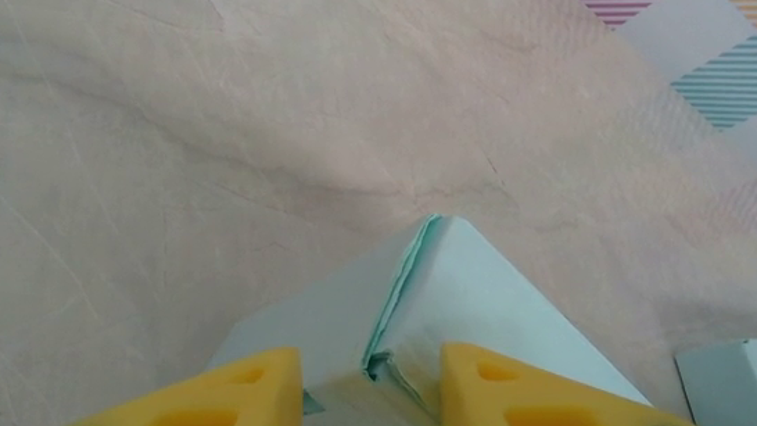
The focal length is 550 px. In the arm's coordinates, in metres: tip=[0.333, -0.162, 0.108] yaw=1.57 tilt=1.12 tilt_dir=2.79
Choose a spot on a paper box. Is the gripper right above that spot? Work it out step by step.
Paper box: at (368, 328)
Going straight down, the gripper lands at: (366, 377)
Gap right in the image ≈ -0.001 m
Gap up in the image ≈ 0.008 m
Image right, in the arm's axes = (cos(yaw), sin(yaw)) = (cos(1.57), sin(1.57)) = (0.001, 1.000)
Image up, in the arm's axes = (-sin(yaw), cos(yaw)) = (-1.000, 0.001)
Move = gap right × image right + gap up × image up = -0.001 × (0.001, 1.000) + 0.008 × (-1.000, 0.001) = (-0.008, -0.001) m
Goal = tip + move = (0.333, -0.162) + (-0.008, -0.001) = (0.325, -0.163) m
Length of the move = √((-0.008)² + (-0.001)²) = 0.008 m
Lined up (within 0.02 m)? 0.008 < 0.02, so yes
